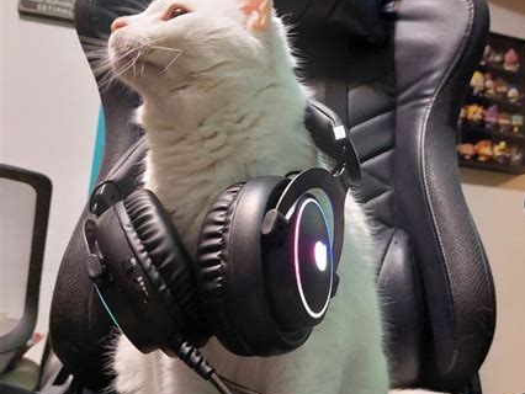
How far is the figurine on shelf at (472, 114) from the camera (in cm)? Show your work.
Edge pixels: (460, 114), (485, 114)
Actual span ≈ 10.0 cm
Span in pixels = 485 - 460 = 25 px
Focal length ≈ 540 px
Distance from the camera = focal length · actual span / span in pixels = 540 · 10.0 / 25 = 216.0 cm
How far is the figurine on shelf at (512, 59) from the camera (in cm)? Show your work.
Edge pixels: (511, 48), (511, 71)
Actual span ≈ 9.9 cm
Span in pixels = 71 - 48 = 23 px
Distance from the camera = focal length · actual span / span in pixels = 540 · 9.9 / 23 = 232.4 cm
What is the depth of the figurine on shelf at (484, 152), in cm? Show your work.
Edge pixels: (484, 139), (484, 161)
Actual span ≈ 8.7 cm
Span in pixels = 161 - 139 = 22 px
Distance from the camera = focal length · actual span / span in pixels = 540 · 8.7 / 22 = 213.5 cm
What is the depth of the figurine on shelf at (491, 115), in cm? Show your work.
Edge pixels: (492, 105), (490, 128)
Actual span ≈ 9.5 cm
Span in pixels = √((492 - 490)² + (128 - 105)²) = 23 px
Distance from the camera = focal length · actual span / span in pixels = 540 · 9.5 / 23 = 223.0 cm
